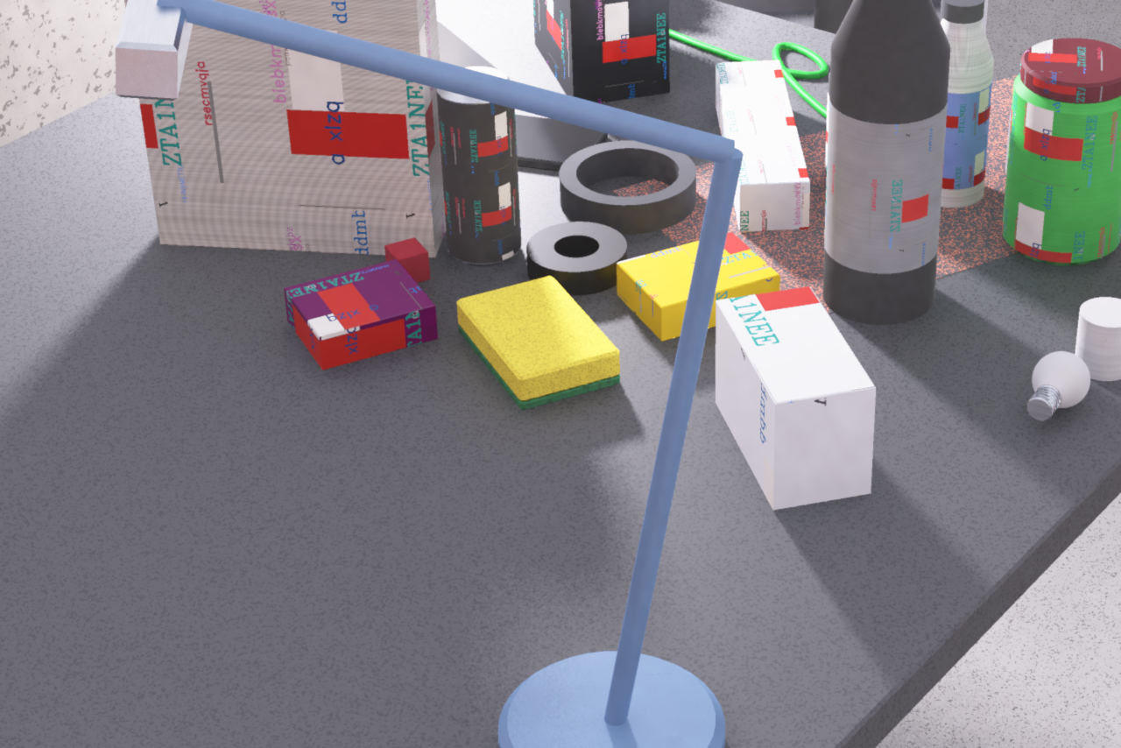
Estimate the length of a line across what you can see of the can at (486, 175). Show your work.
Real span ≈ 5.2 cm
Endpoints: (442, 178), (517, 173)
Apparent span = √((517 - 442)² + (178 - 173)²) = 75 px
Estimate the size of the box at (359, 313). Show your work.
Real span ≈ 9.1 cm
Endpoints: (295, 331), (426, 295)
Apparent span = √((426 - 295)² + (331 - 295)²) = 136 px
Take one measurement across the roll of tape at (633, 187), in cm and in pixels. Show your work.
Real span ≈ 9.9 cm
Endpoints: (560, 187), (695, 187)
Apparent span = 695 - 560 = 135 px
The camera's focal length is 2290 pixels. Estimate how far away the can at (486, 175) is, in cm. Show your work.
Distance = focal length · real span / apparent span = 2290 · 5.2 / 75 = 158.8 cm
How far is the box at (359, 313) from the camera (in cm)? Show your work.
Distance = focal length · real span / apparent span = 2290 · 9.1 / 136 = 153.2 cm
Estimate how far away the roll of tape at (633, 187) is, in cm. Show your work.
Distance = focal length · real span / apparent span = 2290 · 9.9 / 135 = 167.9 cm
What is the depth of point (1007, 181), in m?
1.599
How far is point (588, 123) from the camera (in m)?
0.999
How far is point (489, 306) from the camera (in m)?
1.528
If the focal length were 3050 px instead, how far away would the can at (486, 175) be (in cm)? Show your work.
Distance = focal length · real span / apparent span = 3050 · 5.2 / 75 = 211.5 cm
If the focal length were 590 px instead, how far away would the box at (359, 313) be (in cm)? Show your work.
Distance = focal length · real span / apparent span = 590 · 9.1 / 136 = 39.5 cm
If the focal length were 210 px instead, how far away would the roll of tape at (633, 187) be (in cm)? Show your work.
Distance = focal length · real span / apparent span = 210 · 9.9 / 135 = 15.4 cm
